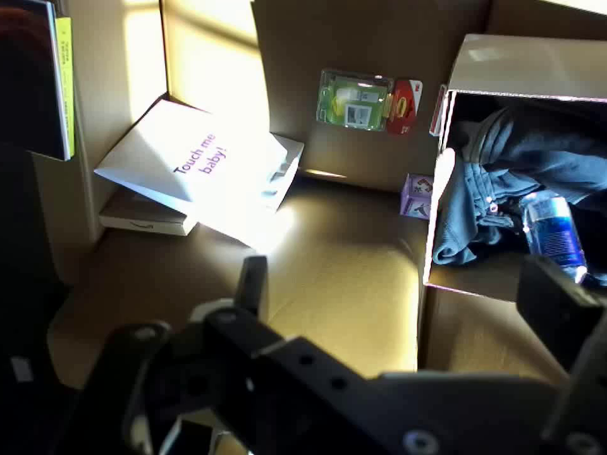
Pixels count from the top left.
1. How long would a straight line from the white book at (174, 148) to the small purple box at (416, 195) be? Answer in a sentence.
The distance is about 456 millimeters.
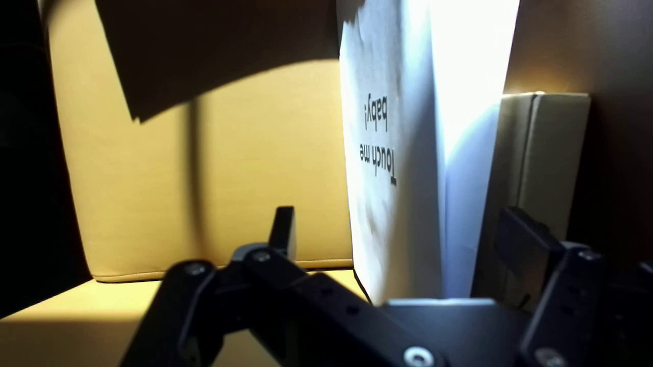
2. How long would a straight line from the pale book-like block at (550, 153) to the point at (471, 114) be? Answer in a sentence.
The distance is about 38 millimeters.
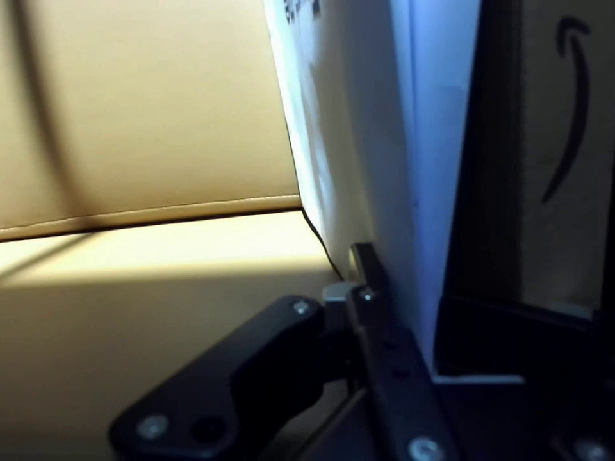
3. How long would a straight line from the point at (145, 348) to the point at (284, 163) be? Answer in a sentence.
The distance is about 194 millimeters.
